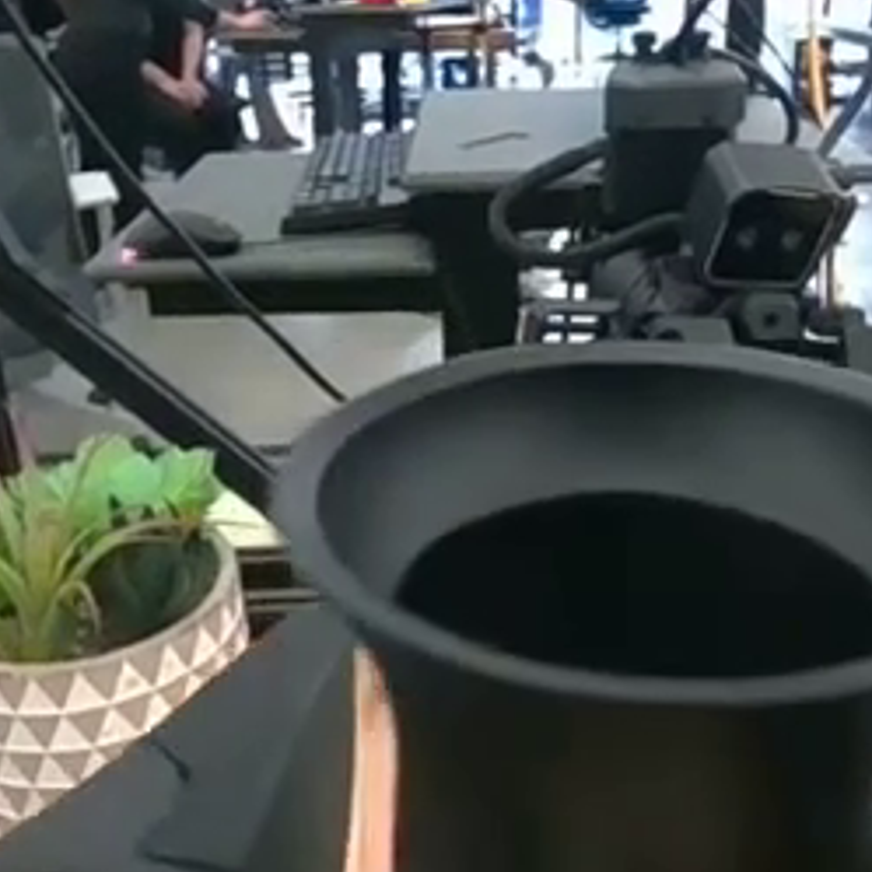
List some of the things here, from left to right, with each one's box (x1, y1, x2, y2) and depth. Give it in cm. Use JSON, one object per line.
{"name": "black computer mouse", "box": [123, 210, 242, 259], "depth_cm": 115.5}
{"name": "black keyboard", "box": [280, 133, 410, 235], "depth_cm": 128.2}

